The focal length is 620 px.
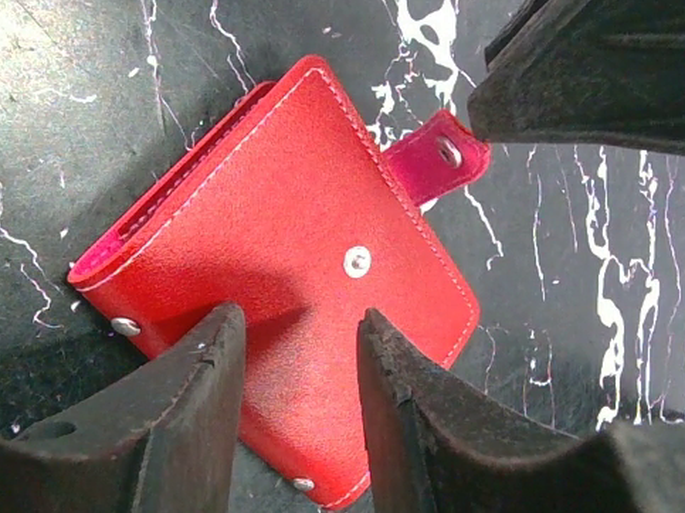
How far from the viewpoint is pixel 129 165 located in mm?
140

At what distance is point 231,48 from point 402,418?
4.27 inches

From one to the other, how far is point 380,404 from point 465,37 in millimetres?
151

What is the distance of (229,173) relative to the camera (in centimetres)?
14.1

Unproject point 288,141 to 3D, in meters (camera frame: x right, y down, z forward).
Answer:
(-0.013, -0.028, 0.149)

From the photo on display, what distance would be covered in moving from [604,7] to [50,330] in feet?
0.43

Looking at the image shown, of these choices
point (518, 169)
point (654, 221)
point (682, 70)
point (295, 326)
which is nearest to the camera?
point (682, 70)

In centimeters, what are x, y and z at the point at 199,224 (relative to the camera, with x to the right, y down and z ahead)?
(-3.3, -0.7, 13.8)

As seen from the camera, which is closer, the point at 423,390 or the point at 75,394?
the point at 423,390

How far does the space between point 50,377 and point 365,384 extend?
0.07m

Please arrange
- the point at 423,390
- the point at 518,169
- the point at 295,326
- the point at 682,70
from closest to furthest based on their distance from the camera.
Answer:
the point at 423,390, the point at 682,70, the point at 295,326, the point at 518,169

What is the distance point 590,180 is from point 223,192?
0.19 m

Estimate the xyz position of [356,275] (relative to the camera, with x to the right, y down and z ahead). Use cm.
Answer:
(0.4, 0.5, 16.9)

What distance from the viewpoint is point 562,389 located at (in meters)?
0.29

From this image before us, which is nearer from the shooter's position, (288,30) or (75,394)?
(75,394)

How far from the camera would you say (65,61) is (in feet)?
0.42

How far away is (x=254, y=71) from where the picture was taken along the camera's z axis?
0.520ft

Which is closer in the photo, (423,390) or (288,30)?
(423,390)

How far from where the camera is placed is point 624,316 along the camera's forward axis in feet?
1.04

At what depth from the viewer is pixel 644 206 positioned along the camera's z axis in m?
0.32

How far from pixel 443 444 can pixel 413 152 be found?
0.371 feet

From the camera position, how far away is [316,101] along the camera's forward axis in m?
0.15

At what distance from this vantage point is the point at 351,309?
0.557 ft
